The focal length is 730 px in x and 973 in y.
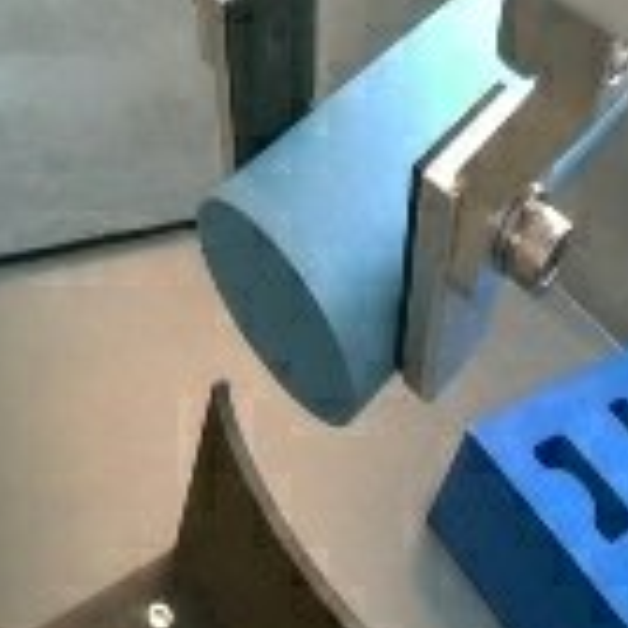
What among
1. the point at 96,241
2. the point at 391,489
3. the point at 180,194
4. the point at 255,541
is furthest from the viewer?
the point at 180,194

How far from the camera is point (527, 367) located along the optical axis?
0.52 m

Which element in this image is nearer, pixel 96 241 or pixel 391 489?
pixel 391 489

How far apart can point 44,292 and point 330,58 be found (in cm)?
29.2

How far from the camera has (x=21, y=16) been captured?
41.1 cm

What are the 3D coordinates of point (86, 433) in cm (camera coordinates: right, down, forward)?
(-10.5, 4.2, 33.6)

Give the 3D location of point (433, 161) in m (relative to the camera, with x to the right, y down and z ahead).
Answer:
(0.018, -0.017, 0.112)

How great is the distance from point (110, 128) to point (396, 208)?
34.6 cm

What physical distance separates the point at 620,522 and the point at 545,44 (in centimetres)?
30.3

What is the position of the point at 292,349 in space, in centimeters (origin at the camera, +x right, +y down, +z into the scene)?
(-0.4, 0.5, 13.7)

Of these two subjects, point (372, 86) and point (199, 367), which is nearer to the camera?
point (372, 86)

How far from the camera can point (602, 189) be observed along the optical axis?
59.6cm

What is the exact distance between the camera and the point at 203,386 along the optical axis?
0.38 meters

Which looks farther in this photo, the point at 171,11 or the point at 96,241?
the point at 171,11

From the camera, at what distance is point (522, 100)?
110mm

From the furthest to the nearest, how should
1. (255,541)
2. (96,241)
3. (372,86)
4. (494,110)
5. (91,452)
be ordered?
(96,241) → (91,452) → (255,541) → (372,86) → (494,110)

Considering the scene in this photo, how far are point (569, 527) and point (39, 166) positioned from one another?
309 millimetres

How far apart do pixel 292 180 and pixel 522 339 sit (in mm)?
439

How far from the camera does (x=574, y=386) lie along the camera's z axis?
41.3cm

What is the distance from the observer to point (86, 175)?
42.6 centimetres

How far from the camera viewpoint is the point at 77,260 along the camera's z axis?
41.8cm

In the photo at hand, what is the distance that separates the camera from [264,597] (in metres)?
0.27

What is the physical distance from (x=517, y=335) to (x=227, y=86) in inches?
17.23
